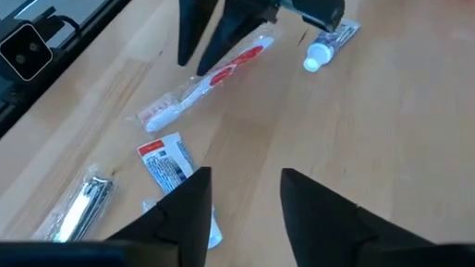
the white mini tube located at [165, 165] horizontal offset from tool tip: left: 0.05 m
the white mini tube located at [165, 165] approach depth from the fingertips: 0.11 m
